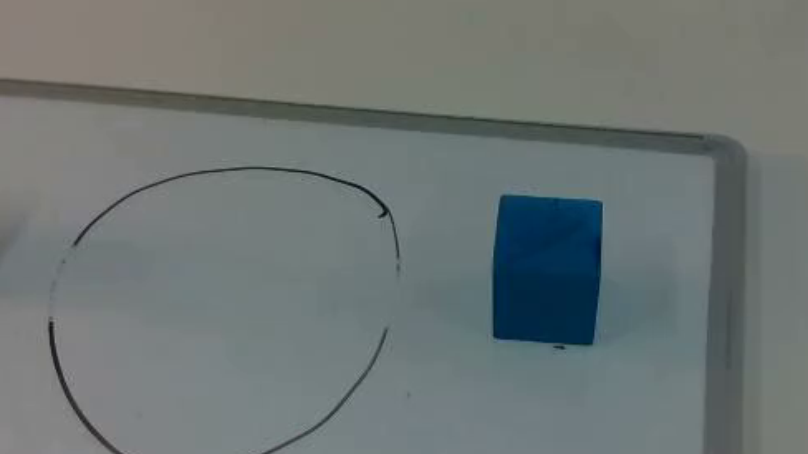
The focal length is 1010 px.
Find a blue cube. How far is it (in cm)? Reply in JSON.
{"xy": [547, 249], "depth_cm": 45.1}
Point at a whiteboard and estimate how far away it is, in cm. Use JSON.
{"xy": [226, 304], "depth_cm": 50.9}
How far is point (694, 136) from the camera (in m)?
0.577
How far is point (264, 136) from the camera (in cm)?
59.6
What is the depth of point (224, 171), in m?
0.577
